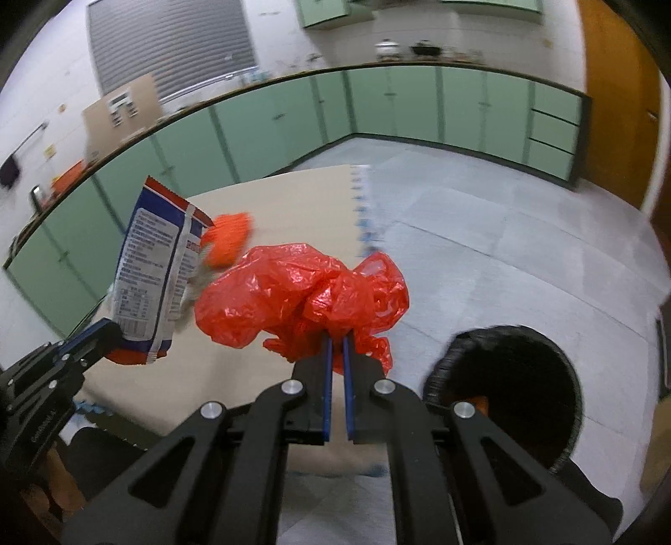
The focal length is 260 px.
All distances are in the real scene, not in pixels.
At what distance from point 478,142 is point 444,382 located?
1922mm

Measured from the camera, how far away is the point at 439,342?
752 mm

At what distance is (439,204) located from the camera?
4.183 feet

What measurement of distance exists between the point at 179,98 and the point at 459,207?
7.083 ft

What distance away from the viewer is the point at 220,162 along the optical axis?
1.495 meters

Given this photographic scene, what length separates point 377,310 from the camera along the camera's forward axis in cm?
13.0

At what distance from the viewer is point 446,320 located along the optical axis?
31.67 inches

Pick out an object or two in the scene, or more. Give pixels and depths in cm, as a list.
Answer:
- bag (302, 298): 12.0 cm
- bin (510, 394): 47.0 cm

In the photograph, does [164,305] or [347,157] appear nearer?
[164,305]

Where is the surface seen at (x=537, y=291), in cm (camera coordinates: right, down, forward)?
(78.3, 7.1, 78.7)

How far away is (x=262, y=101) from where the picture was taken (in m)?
1.484

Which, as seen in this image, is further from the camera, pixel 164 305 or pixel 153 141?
pixel 153 141

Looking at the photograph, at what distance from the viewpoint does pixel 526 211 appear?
1134 mm

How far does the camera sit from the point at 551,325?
675 millimetres

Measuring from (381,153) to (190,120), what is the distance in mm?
1459

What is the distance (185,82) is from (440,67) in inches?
77.92

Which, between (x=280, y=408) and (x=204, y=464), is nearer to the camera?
(x=204, y=464)

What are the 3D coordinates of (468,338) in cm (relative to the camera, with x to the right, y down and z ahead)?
(25.1, 12.4, 43.9)
